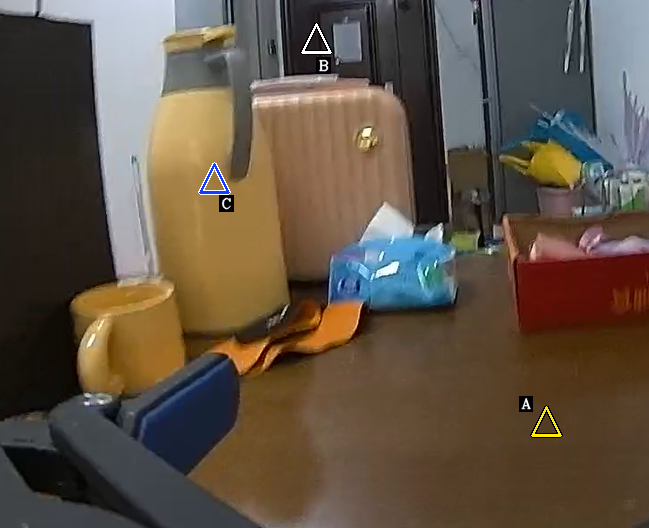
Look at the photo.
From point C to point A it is forty centimetres.
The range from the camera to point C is sixty-seven centimetres.
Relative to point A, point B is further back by four hundred sixty-five centimetres.
